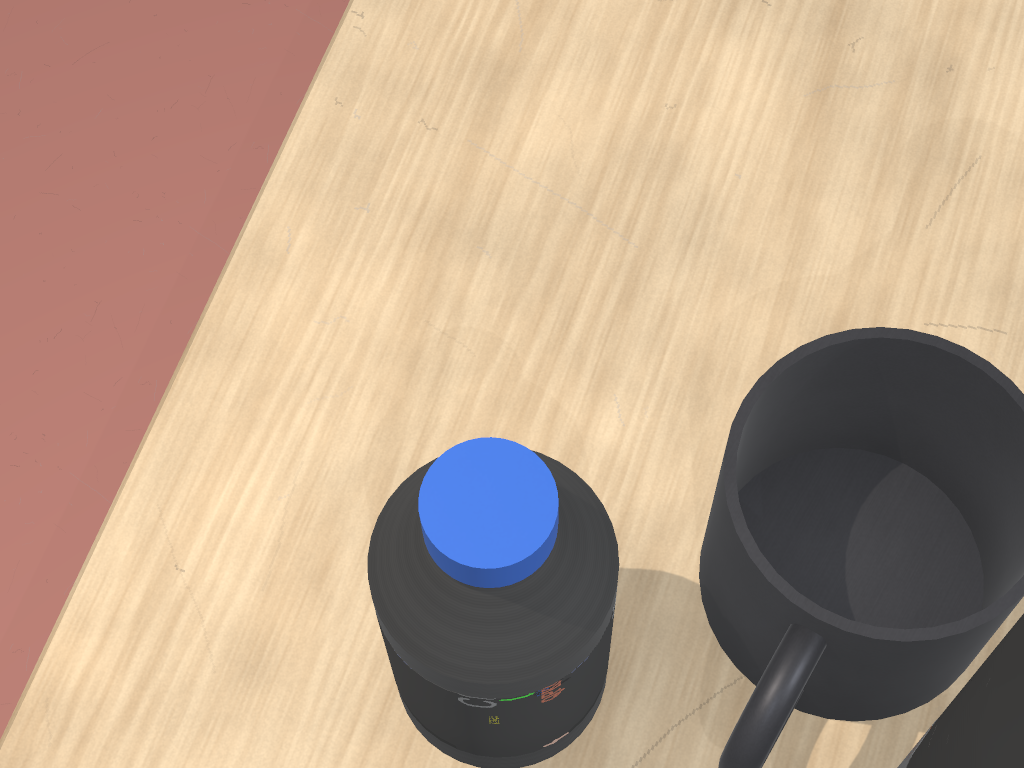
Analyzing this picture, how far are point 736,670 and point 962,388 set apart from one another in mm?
101

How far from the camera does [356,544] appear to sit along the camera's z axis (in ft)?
1.68

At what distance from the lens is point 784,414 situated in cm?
48.0

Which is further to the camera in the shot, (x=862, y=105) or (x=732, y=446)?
(x=862, y=105)

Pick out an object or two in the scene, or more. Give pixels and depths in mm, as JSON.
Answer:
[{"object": "bottle", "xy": [496, 601], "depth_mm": 391}]

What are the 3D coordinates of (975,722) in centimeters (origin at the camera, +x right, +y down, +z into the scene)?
(6.7, 4.9, 25.9)

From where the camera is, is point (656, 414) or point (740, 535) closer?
point (740, 535)

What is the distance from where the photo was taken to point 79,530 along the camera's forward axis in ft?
4.16

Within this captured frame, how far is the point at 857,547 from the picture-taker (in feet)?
1.65

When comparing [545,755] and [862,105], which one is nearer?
[545,755]

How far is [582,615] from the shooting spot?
0.40m

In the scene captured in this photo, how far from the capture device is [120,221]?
137.1cm

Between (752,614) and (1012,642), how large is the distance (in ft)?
0.65

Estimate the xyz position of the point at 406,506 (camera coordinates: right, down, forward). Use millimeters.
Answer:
(-24, 28, 409)

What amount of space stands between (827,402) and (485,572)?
14.6cm

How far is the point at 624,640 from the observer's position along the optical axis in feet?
1.63

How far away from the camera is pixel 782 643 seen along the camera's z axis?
43.0cm

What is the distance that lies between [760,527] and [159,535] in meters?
0.17
